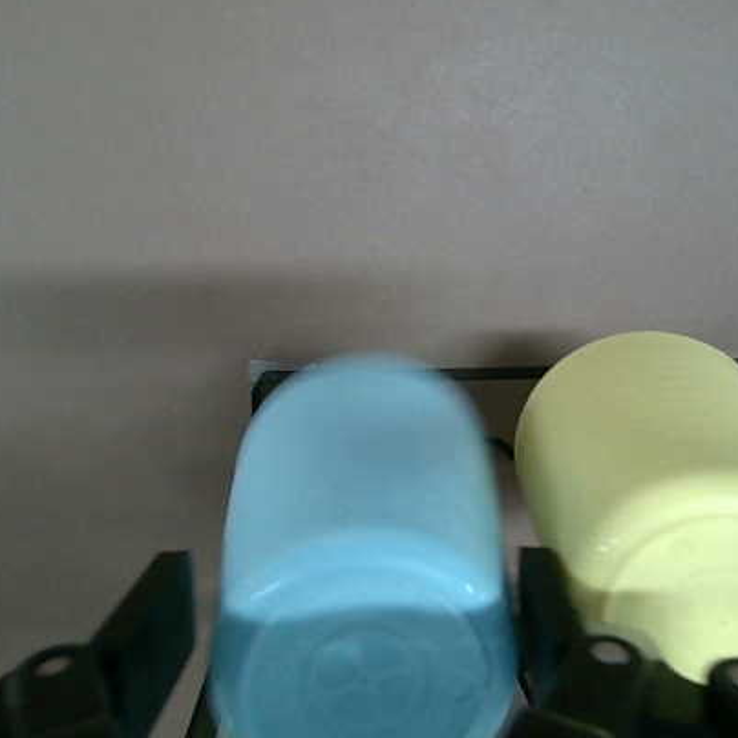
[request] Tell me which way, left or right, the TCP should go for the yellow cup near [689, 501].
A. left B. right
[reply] B
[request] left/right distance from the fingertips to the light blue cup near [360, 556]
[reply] Right by 0.003 m
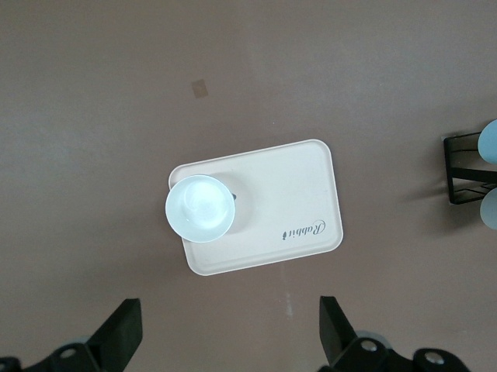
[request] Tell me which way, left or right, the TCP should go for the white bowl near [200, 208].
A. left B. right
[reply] A
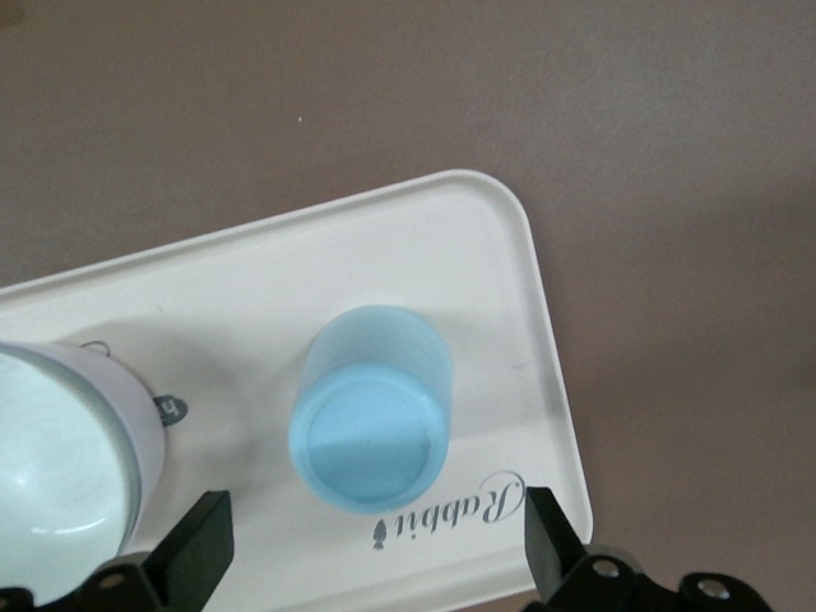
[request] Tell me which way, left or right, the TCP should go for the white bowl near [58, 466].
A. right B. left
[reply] B
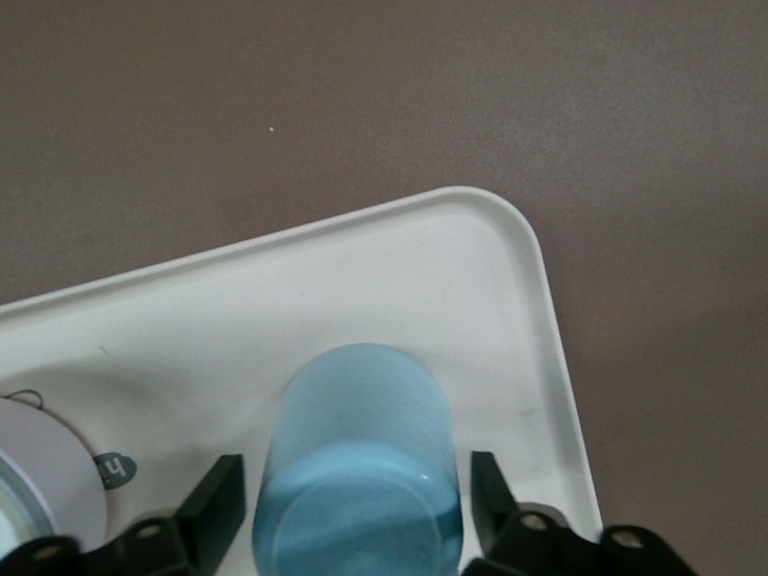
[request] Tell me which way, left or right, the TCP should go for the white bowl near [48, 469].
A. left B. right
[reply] A
